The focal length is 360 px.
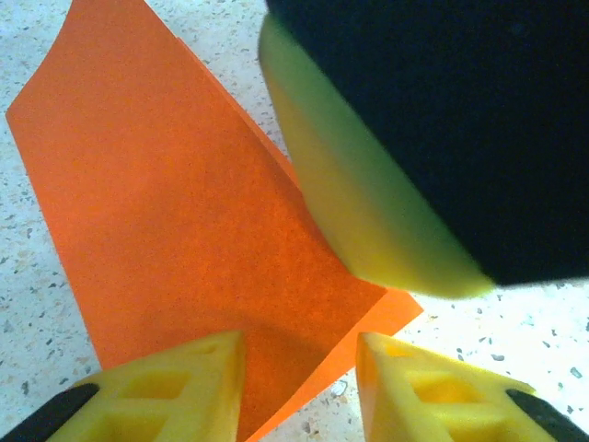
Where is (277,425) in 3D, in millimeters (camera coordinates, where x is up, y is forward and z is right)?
(-63, 109, -5)

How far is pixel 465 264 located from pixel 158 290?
0.096 m

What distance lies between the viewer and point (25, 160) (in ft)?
0.545

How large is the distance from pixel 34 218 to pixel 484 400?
17.3 cm

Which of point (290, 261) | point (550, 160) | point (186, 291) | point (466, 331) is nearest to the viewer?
point (550, 160)

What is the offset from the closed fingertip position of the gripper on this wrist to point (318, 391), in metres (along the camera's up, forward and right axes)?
(-0.020, 0.019, 0.006)

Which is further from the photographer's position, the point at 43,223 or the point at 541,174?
the point at 43,223

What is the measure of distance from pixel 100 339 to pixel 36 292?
0.131 ft

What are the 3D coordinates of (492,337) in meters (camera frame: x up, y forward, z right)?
(-0.039, 0.117, 0.065)

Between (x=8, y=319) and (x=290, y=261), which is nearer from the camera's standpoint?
(x=290, y=261)

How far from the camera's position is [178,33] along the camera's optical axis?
0.207m

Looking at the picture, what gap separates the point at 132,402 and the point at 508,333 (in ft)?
0.374

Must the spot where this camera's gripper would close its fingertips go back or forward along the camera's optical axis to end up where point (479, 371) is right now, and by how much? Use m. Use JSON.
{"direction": "back", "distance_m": 0.023}

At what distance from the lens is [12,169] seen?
0.166 metres

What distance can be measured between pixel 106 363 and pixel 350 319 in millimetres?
91

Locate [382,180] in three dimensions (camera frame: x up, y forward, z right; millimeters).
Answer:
(3, 32, 8)

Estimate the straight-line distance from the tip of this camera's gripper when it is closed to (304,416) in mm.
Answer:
31

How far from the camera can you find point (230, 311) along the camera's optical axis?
88mm

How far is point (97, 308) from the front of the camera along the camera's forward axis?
0.123 m

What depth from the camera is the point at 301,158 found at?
48 millimetres

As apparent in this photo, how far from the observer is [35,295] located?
0.135m

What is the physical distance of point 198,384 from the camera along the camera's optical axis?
0.215 ft

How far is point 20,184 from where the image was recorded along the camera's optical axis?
0.530 ft

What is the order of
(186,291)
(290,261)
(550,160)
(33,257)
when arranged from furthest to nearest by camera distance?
(33,257), (186,291), (290,261), (550,160)

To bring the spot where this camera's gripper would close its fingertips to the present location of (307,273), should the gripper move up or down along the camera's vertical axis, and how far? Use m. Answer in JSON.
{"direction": "up", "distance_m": 0.024}
